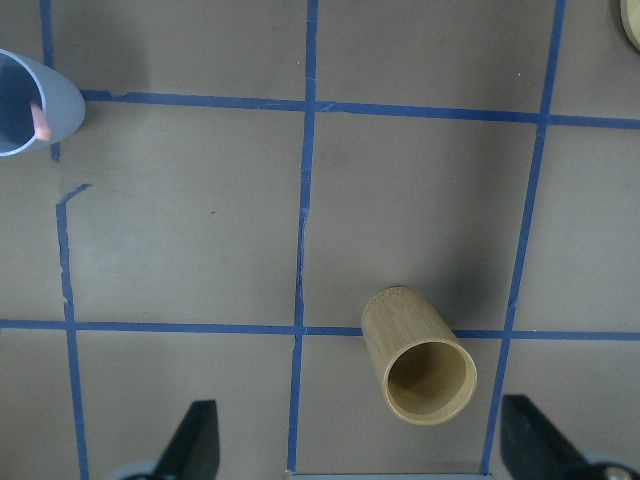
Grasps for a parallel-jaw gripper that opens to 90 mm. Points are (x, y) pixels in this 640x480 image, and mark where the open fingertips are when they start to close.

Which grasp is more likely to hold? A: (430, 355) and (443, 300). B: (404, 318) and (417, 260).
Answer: A

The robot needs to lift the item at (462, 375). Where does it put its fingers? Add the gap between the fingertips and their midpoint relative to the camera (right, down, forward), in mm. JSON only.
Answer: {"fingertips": [[376, 387], [467, 344]], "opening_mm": 90, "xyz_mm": [89, 113, 417]}

